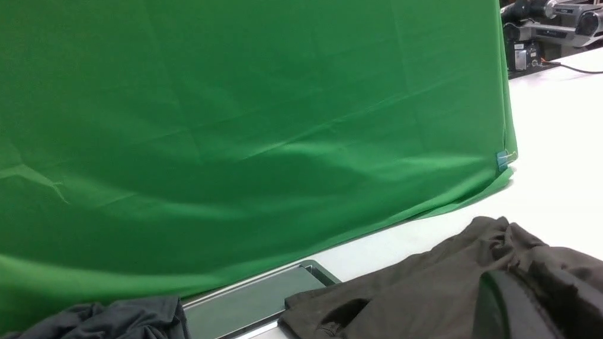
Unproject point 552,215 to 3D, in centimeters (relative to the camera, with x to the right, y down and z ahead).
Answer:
(37.9, 6.9, 79.6)

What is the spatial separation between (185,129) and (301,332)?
0.279 metres

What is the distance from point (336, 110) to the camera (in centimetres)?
74.8

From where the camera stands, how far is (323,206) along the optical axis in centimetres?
75.9

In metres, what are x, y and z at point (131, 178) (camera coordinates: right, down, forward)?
(-0.201, 0.011, 0.642)

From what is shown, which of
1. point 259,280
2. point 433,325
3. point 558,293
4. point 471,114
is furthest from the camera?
point 471,114

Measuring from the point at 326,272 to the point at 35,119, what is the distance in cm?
38.6

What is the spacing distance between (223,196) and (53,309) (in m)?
0.233

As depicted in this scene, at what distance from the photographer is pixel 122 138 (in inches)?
24.82

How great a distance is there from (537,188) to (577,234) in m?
0.180

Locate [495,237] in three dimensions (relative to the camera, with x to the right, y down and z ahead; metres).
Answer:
(0.250, 0.088, 0.680)

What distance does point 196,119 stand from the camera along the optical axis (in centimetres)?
66.3

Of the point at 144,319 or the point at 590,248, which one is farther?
the point at 590,248

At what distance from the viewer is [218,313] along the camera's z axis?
651mm

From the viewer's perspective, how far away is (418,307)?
53.4 centimetres

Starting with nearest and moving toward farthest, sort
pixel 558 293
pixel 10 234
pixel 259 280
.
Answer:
pixel 558 293
pixel 10 234
pixel 259 280

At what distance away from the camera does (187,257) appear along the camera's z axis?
2.255ft

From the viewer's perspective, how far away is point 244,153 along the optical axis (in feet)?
2.282

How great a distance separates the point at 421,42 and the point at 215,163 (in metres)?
0.359

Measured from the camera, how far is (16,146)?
1.932ft

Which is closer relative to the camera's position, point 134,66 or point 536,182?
point 134,66

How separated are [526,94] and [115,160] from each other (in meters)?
1.272

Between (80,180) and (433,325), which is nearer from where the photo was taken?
(433,325)
